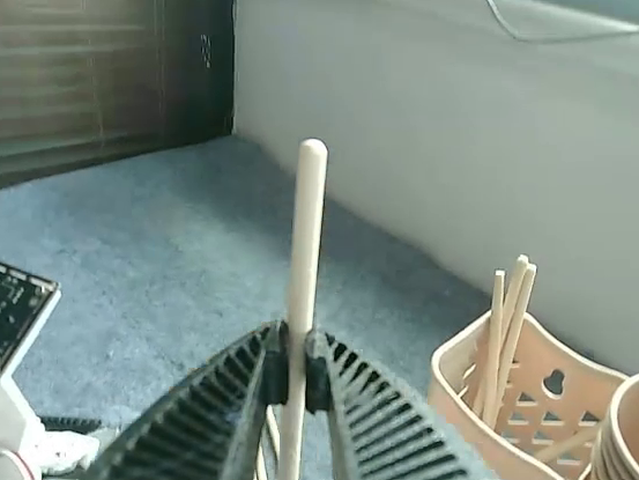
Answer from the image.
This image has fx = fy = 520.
(1) Work out how far the basket at x=525, y=425 is from the pale wall at x=467, y=134. Round it. Say it as you would aloud.
Solution: Thirty-one centimetres.
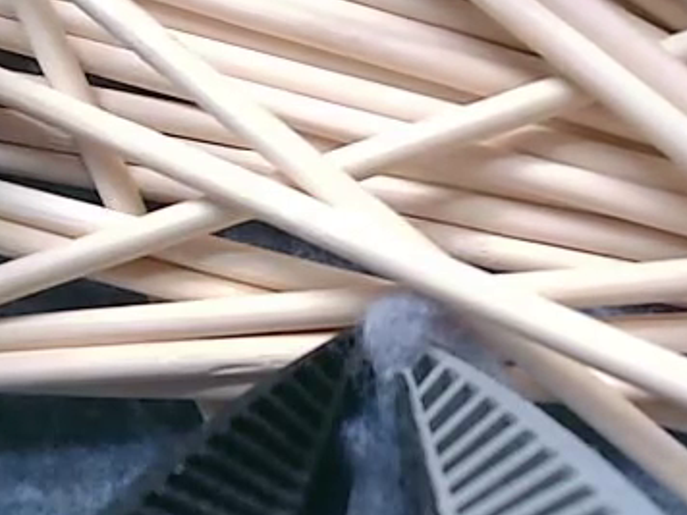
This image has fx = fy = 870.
(2) Work out how far pixel x=83, y=350 is from pixel x=16, y=216. Round it. Say it as you would aloud.
Solution: Two centimetres.
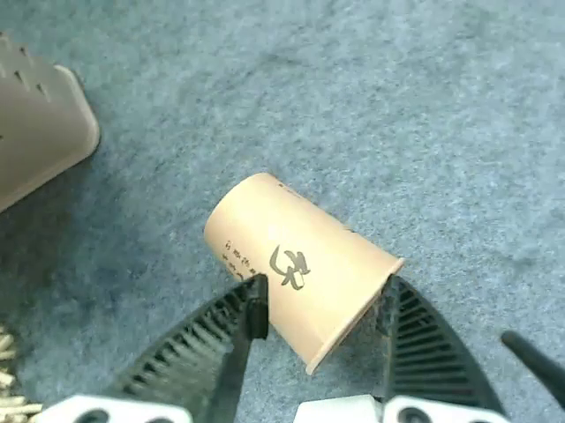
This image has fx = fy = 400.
(3) Work out how far the basket at x=41, y=132 is from pixel x=196, y=196. Round it. Say it as you would aloud.
Solution: Nine centimetres.
